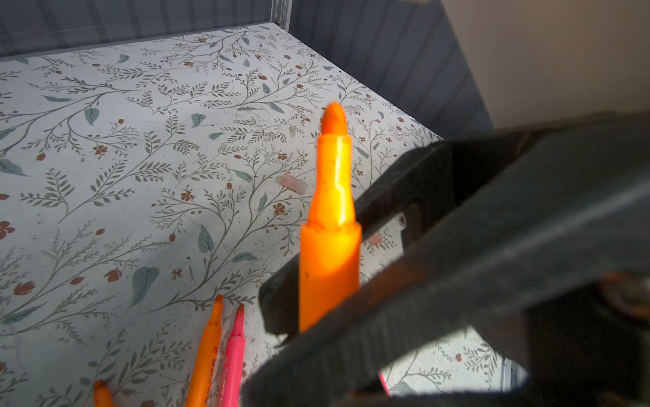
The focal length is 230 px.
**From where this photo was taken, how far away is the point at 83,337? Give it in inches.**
It's about 7.0 in away.

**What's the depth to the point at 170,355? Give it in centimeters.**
I'd say 18.6 cm.

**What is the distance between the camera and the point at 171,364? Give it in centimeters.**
Its depth is about 18.3 cm.

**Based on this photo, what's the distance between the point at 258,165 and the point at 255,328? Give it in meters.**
About 0.197 m apart.

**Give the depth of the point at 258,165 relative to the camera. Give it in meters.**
It's about 0.324 m away.

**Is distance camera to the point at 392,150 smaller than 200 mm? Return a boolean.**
false

